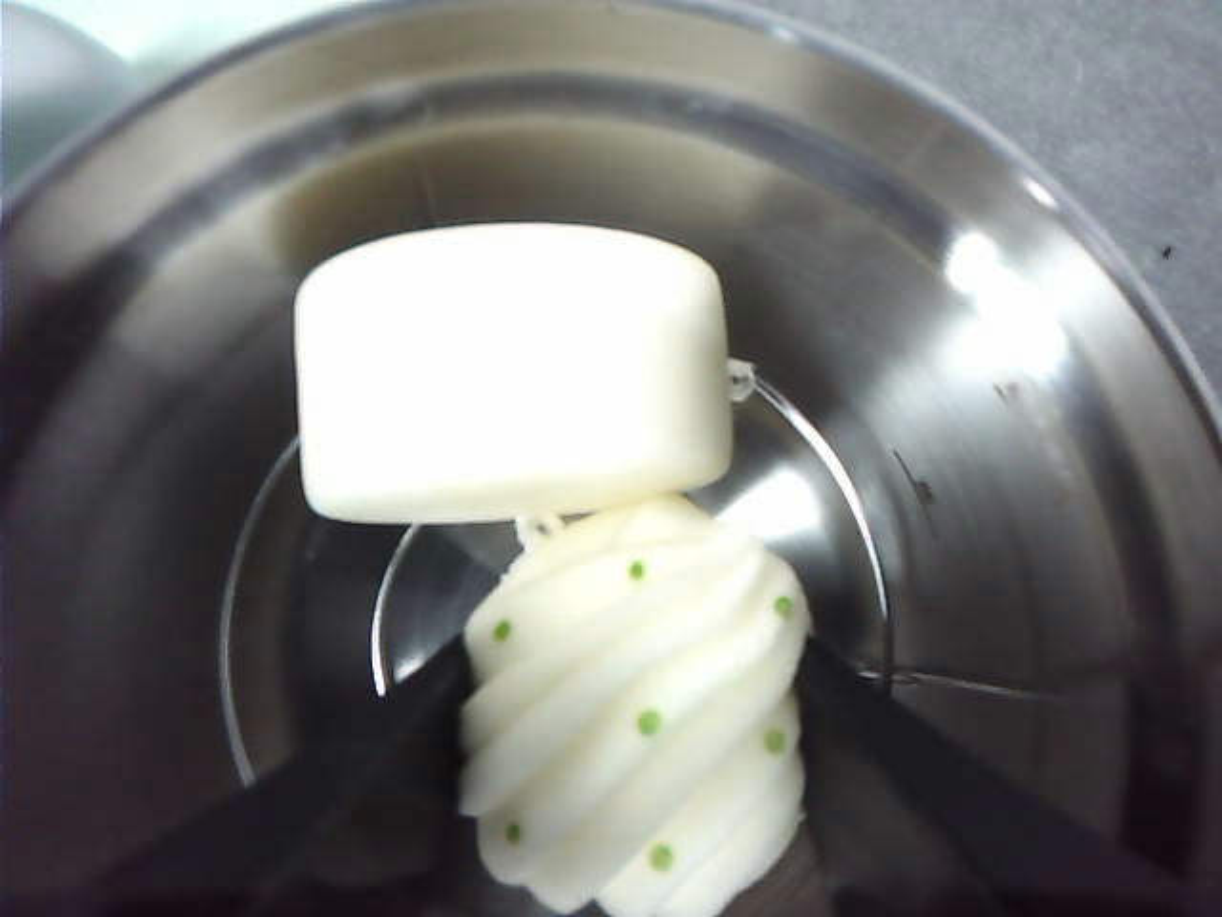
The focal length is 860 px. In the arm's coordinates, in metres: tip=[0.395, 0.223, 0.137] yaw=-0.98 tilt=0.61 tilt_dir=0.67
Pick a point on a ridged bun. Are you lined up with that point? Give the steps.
Ridged bun: pixel (640, 734)
Where the gripper would land if lowered straight down: (633, 662)
Gap right in the picture: about 0.002 m
Gap up in the picture: about -0.008 m
Picture right, in the arm's axes = (cos(yaw), sin(yaw)) = (cos(-0.98), sin(-0.98)) = (0.557, -0.830)
Picture up, in the arm's axes = (-sin(yaw), cos(yaw)) = (0.830, 0.557)
Move = gap right * picture right + gap up * picture up = 0.002 * (0.557, -0.830) + (-0.008) * (0.830, 0.557) = (-0.006, -0.006) m
New position = tip + move = (0.395, 0.223) + (-0.006, -0.006) = (0.389, 0.217) m
Distance to move = sqrt((-0.006)^2 + (-0.006)^2) = 0.008 m
Lined up (within 0.02 m)? 0.008 < 0.02, so yes
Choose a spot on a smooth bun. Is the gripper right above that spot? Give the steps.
Smooth bun: pixel (512, 373)
Where the gripper would land if lowered straight down: (633, 662)
Gap right in the picture: about -0.013 m
Gap up in the picture: about 0.033 m
Picture right, in the arm's axes = (cos(yaw), sin(yaw)) = (cos(-0.98), sin(-0.98)) = (0.557, -0.830)
Picture up, in the arm's axes = (-sin(yaw), cos(yaw)) = (0.830, 0.557)
Move = gap right * picture right + gap up * picture up = -0.013 * (0.557, -0.830) + 0.033 * (0.830, 0.557) = (0.020, 0.029) m
New position = tip + move = (0.395, 0.223) + (0.020, 0.029) = (0.415, 0.252) m
Distance to move = sqrt(0.020^2 + 0.029^2) = 0.035 m
Lined up (within 0.02 m)? 0.035 >= 0.02, so no
